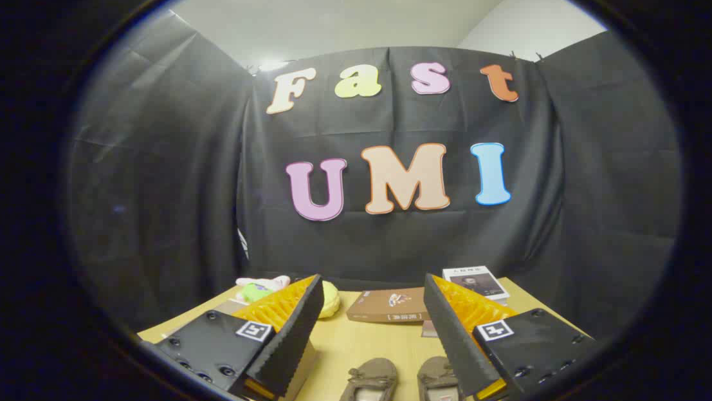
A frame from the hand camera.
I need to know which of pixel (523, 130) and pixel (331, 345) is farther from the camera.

pixel (523, 130)

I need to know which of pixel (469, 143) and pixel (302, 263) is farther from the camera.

pixel (302, 263)

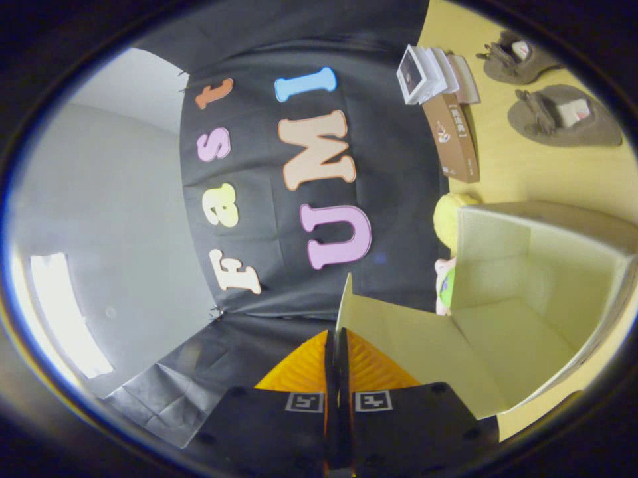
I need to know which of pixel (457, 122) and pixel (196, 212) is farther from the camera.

pixel (196, 212)

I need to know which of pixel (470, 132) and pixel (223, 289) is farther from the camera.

pixel (223, 289)

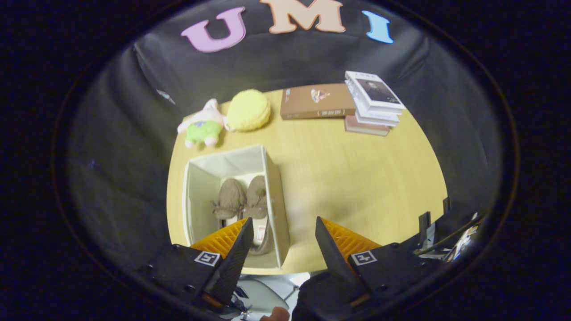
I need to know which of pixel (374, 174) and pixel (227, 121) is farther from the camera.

pixel (227, 121)

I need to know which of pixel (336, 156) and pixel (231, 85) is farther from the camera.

pixel (231, 85)

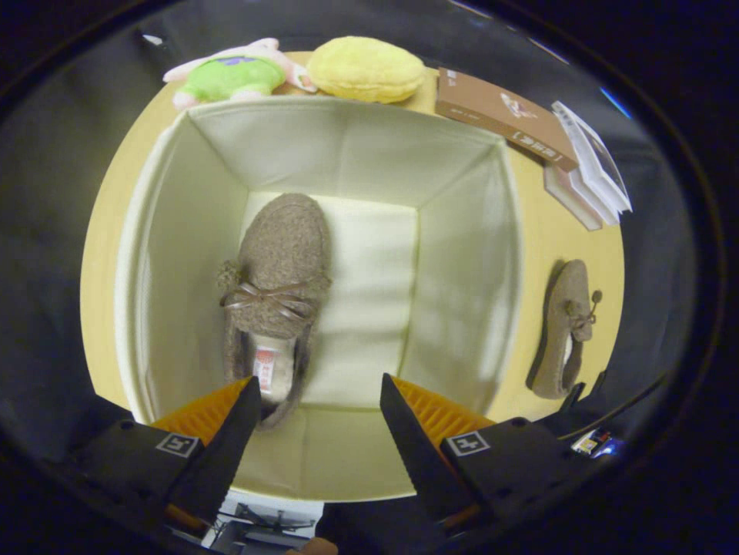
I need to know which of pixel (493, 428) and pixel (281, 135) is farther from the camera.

pixel (281, 135)

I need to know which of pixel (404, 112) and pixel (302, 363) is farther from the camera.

pixel (302, 363)

